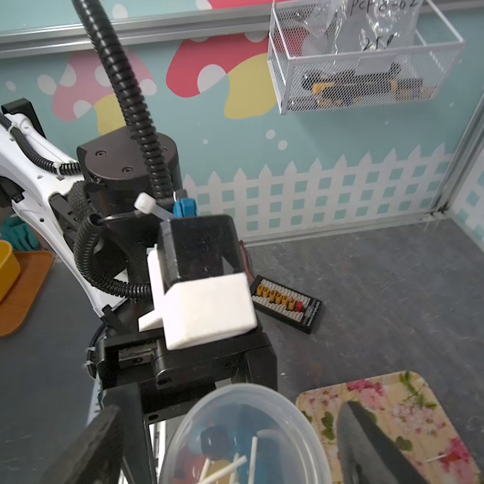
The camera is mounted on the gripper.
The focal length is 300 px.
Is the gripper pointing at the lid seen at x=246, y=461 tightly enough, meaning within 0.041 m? Yep
